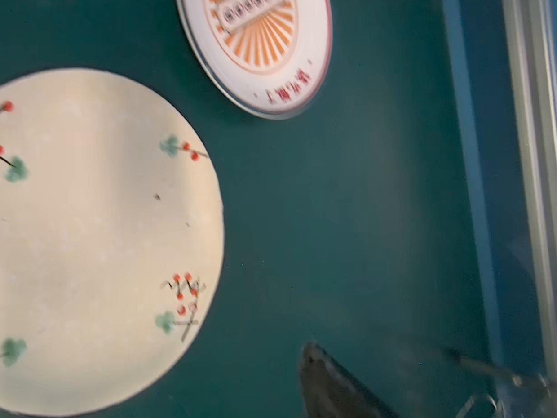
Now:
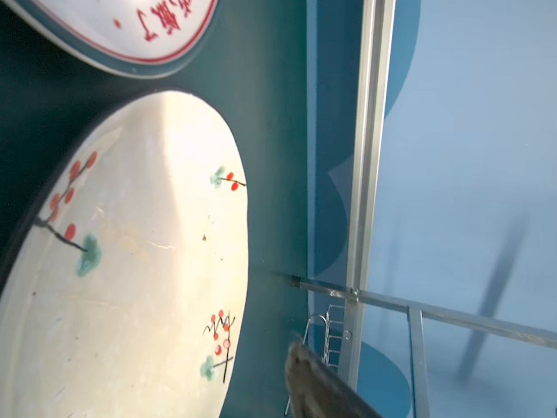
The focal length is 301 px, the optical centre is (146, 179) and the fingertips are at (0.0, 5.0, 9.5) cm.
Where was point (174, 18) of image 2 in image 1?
[288, 95]
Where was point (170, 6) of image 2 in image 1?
[287, 90]
